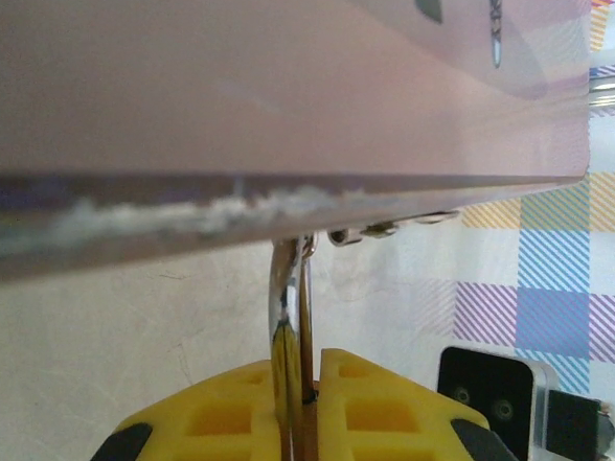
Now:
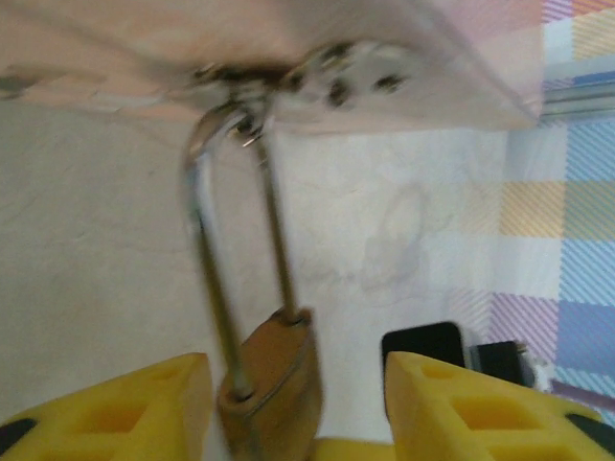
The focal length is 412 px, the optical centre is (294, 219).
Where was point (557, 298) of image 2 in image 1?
[516, 285]
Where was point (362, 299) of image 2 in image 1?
[333, 294]
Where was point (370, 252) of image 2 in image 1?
[340, 251]
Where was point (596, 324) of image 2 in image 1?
[550, 308]
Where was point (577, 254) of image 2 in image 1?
[533, 243]
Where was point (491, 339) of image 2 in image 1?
[456, 325]
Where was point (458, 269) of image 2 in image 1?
[423, 261]
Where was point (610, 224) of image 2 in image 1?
[561, 214]
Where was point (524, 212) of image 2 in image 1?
[485, 205]
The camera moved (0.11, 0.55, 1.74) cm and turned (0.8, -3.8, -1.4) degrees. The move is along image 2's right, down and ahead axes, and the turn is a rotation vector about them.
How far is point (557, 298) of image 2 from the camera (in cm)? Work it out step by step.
Match in image 1: (516, 285)
Lens distortion: small
With the camera's turn undone = (516, 285) rotated by (-0.8, 3.8, 1.4) degrees = (551, 300)
Disparity in x = 551 − 557 = -6 px, too small to triangulate
Depth ≈ 56.2 cm
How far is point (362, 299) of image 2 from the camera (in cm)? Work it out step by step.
Match in image 1: (333, 294)
Lens distortion: small
With the camera's turn undone = (333, 294) rotated by (-0.8, 3.8, 1.4) degrees = (359, 302)
Disparity in x = 359 − 362 = -3 px, too small to triangulate
Depth ≈ 22.7 cm
